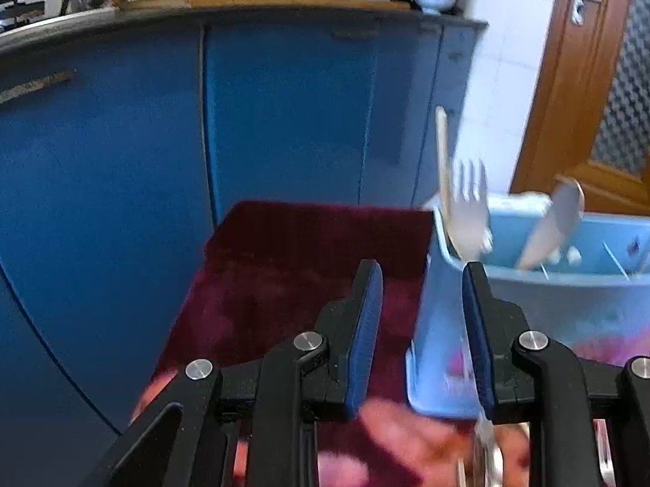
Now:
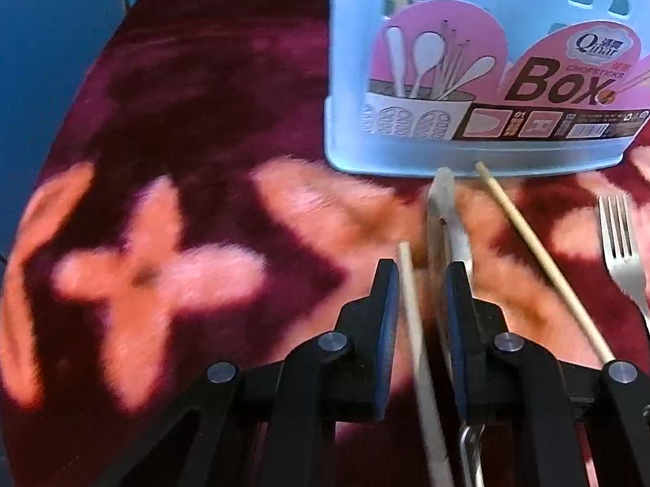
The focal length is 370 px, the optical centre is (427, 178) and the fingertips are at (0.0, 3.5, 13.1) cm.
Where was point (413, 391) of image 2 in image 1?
out of view
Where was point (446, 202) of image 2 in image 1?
[486, 437]
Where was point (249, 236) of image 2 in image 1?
[357, 451]
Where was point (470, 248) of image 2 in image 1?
[502, 462]
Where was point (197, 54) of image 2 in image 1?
[300, 296]
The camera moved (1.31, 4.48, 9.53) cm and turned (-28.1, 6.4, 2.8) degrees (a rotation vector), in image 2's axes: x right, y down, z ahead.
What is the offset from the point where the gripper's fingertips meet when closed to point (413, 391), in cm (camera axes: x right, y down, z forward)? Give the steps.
In image 1: out of view, so can't triangulate
Estimated depth ≈ 11.6 cm
Right of the camera ≈ -0.5 cm
Down from the camera ≈ 7.6 cm
From the fingertips = (right, down, depth) − fingertips = (-0.5, 7.6, 11.6) − (0.0, 3.5, 13.1) = (-0.5, 4.1, -1.5) cm
Between the fingers? no
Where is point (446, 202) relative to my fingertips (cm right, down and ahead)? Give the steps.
In image 1: (486, 437)
Lens distortion: too large to triangulate
Estimated depth ≈ 15.8 cm
Right of the camera = (x − centre x) × depth ÷ focal length = (446 − 427) × 15.8 ÷ 370 = 0.8 cm
Down from the camera = (y − centre y) × depth ÷ focal length = (202 − 178) × 15.8 ÷ 370 = 1.0 cm
From the fingertips = (right, down, depth) − fingertips = (0.8, 1.0, 15.8) − (0.0, 3.5, 13.1) = (0.8, -2.5, 2.7) cm
Between the fingers? no
